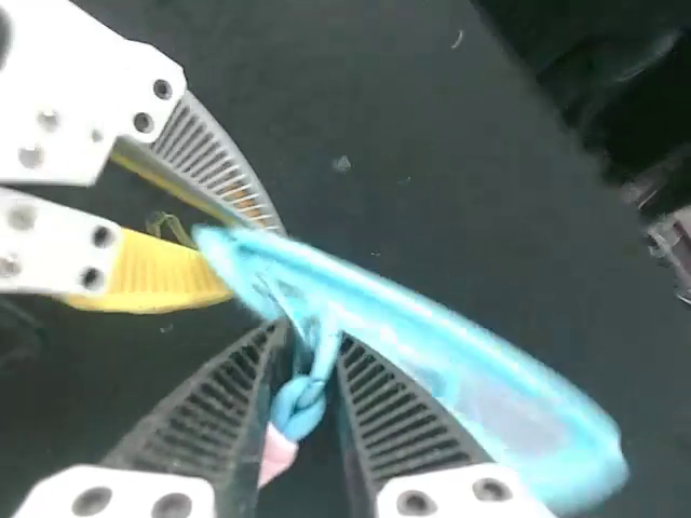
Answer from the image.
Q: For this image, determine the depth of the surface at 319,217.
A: around 0.348 m
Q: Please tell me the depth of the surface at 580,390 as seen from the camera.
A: around 0.374 m
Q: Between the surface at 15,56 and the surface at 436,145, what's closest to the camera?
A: the surface at 15,56
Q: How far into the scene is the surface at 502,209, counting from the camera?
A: around 0.409 m
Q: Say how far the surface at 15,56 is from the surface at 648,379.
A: around 0.460 m
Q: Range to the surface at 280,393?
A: around 0.116 m
